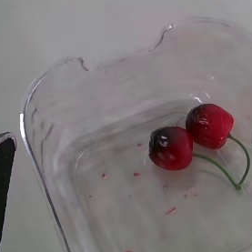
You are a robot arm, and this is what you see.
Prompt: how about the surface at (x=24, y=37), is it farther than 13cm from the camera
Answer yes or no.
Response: Yes

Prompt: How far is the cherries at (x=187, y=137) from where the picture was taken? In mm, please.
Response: 244mm

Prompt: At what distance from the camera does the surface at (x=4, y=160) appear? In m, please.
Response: 0.091m

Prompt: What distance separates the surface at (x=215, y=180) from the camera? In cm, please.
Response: 25.1cm

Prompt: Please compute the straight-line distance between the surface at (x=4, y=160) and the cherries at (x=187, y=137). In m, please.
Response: 0.169m

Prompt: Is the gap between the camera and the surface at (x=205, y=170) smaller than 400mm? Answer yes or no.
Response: Yes

